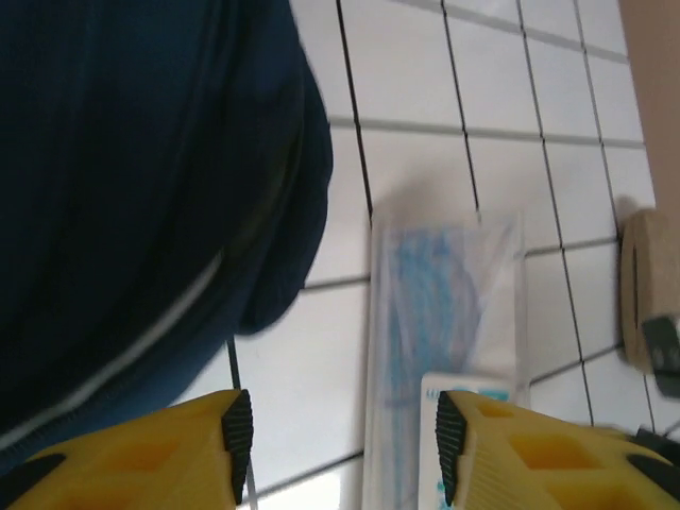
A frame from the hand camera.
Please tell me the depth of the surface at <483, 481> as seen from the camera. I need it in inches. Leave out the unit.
2.7
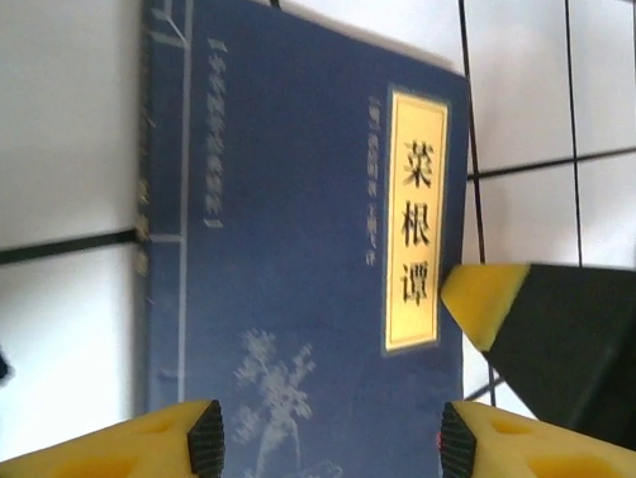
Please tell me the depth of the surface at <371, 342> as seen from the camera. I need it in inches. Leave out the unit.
6.9
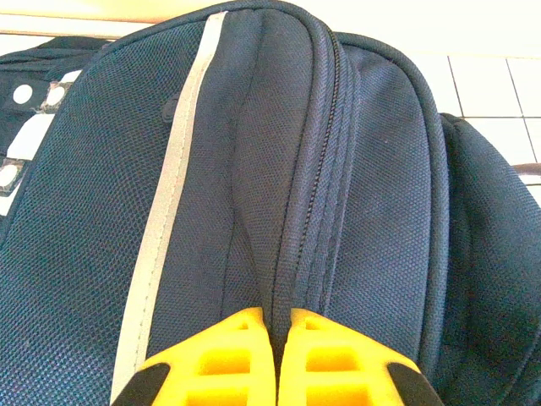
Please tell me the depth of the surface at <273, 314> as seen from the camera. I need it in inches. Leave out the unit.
3.2
